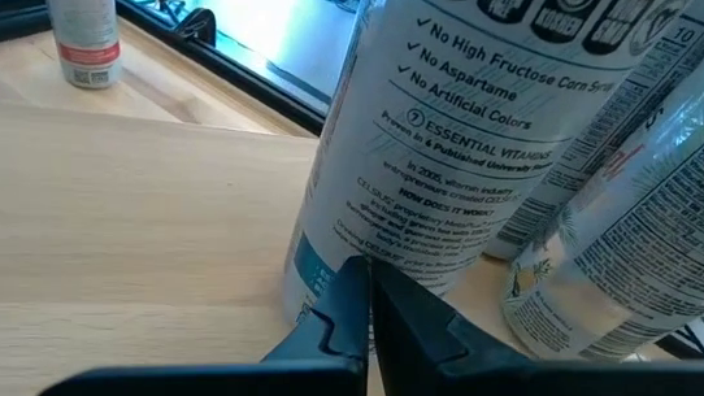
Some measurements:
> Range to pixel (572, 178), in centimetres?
17.0 cm
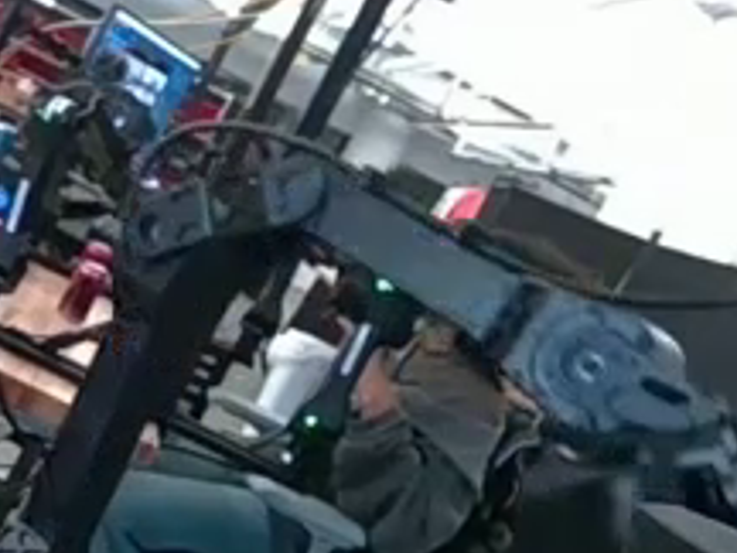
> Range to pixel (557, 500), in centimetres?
54.4 cm
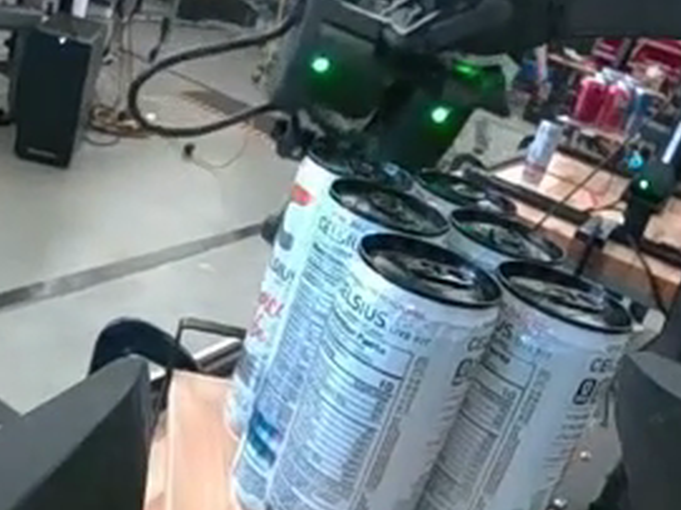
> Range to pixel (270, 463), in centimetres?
35.9 cm
